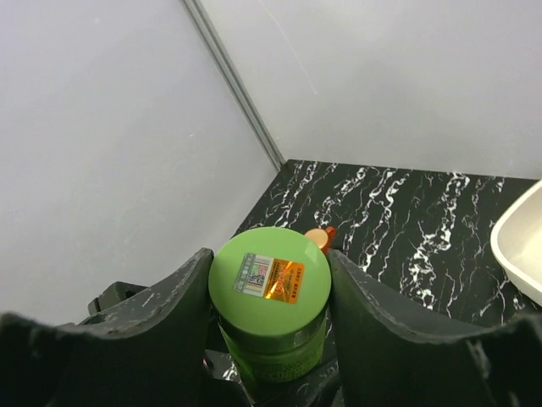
The true width of the green lid is 4.5 centimetres.
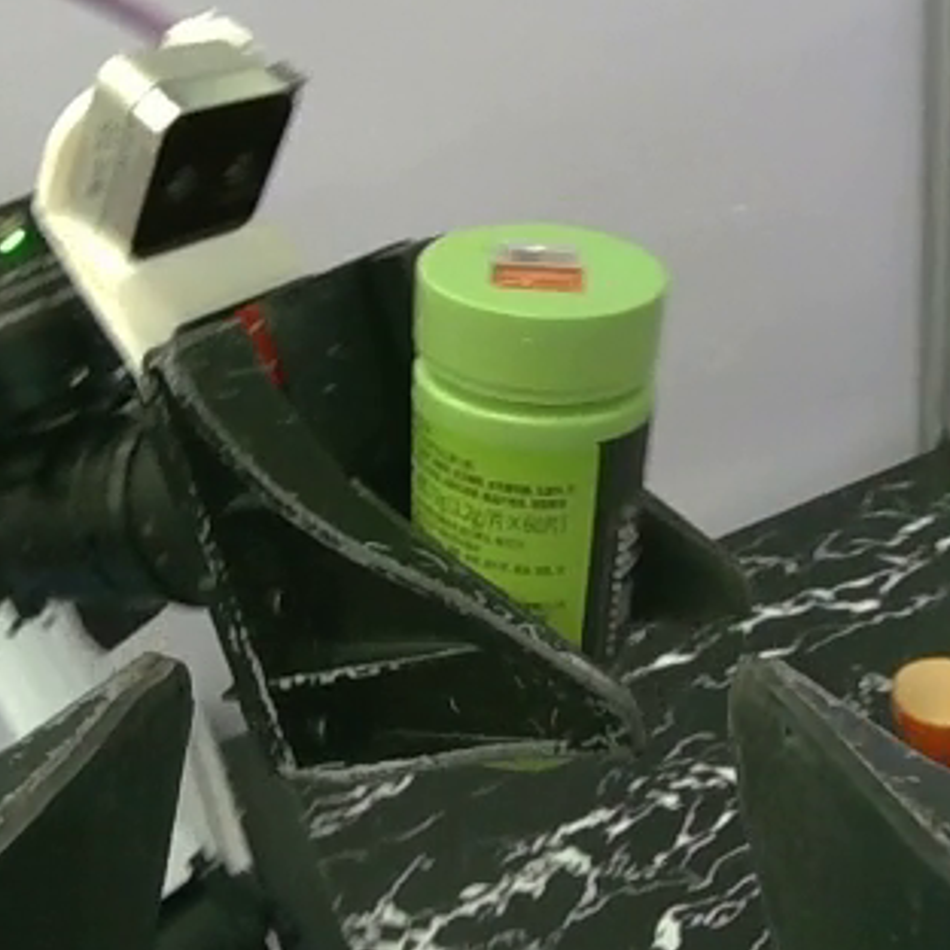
The true width of the green pill bottle is 4.6 centimetres.
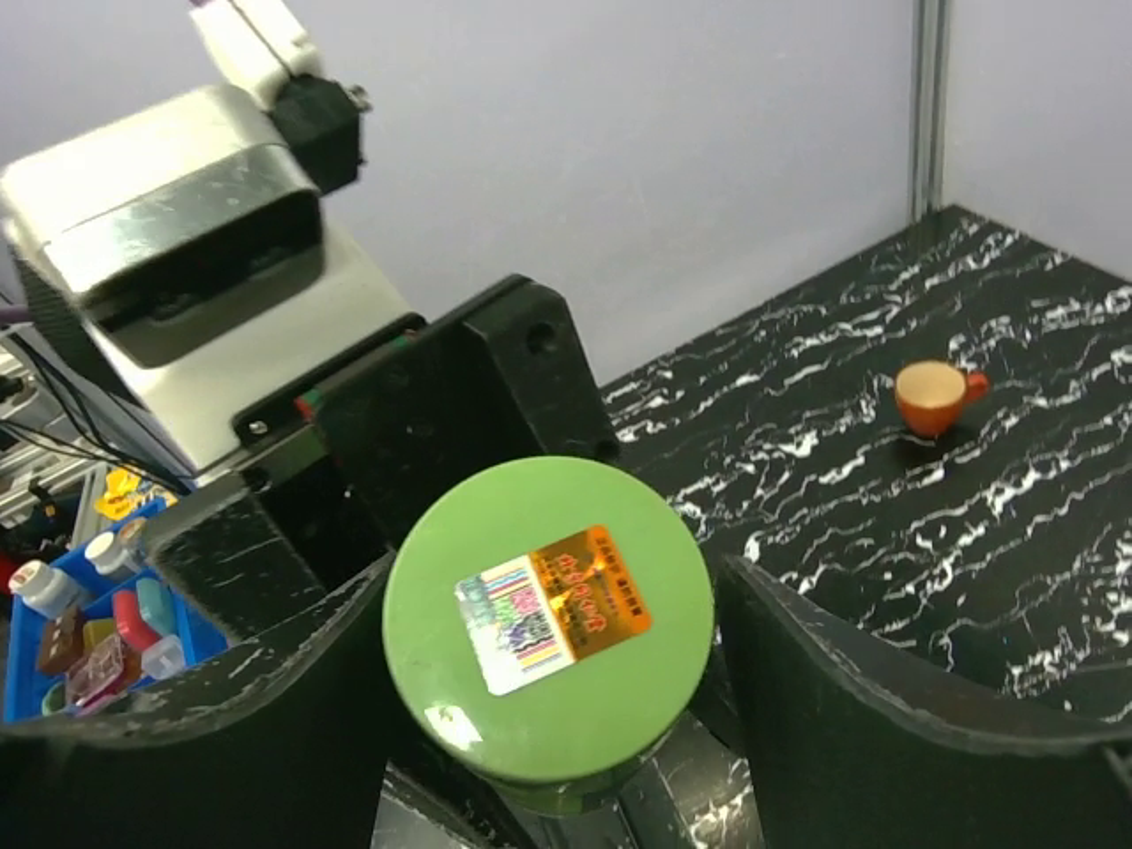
The true width of the small orange cup is 6.7 centimetres.
